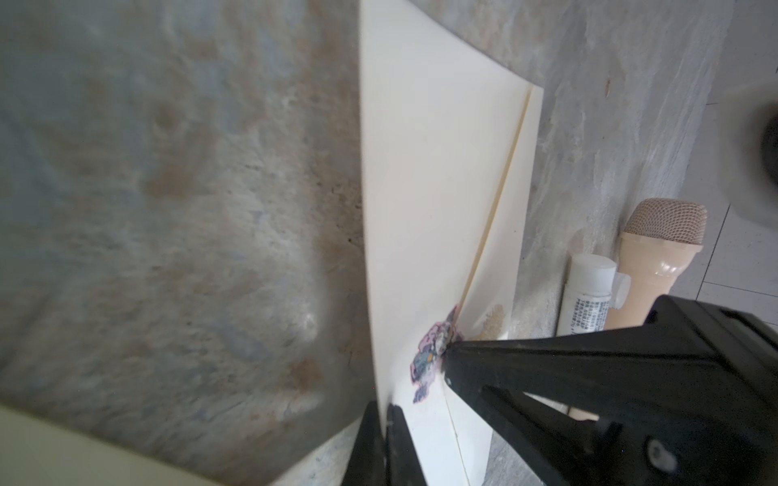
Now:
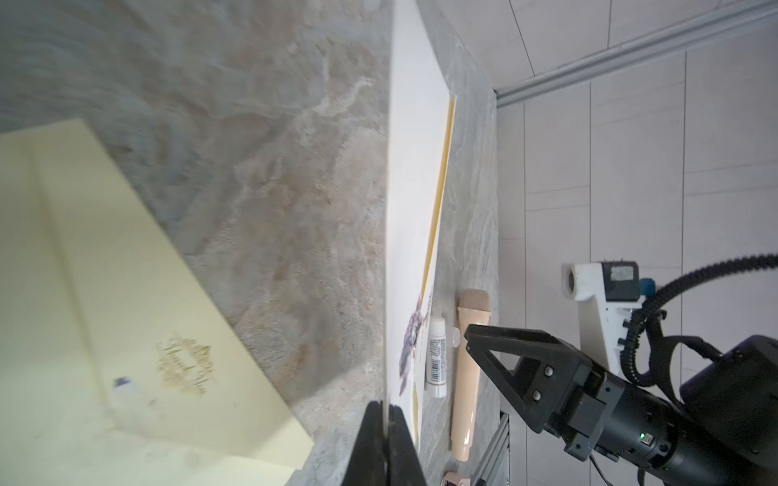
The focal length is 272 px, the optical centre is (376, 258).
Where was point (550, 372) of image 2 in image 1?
moved
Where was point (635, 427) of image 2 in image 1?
moved
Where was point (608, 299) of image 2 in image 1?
moved
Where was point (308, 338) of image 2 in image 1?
[312, 345]
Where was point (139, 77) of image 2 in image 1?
out of view
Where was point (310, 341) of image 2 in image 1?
[319, 350]
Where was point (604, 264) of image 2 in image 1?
moved
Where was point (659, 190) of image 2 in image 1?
out of view
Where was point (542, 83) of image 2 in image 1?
out of view
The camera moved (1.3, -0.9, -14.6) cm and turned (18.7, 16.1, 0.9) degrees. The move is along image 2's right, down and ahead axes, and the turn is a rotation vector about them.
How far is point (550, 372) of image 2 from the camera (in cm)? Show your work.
Match in image 1: it moved, so can't triangulate
Depth by eye ≈ 21.7 cm
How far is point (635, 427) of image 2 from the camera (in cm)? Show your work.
Match in image 1: it moved, so can't triangulate
Depth by eye ≈ 20.7 cm
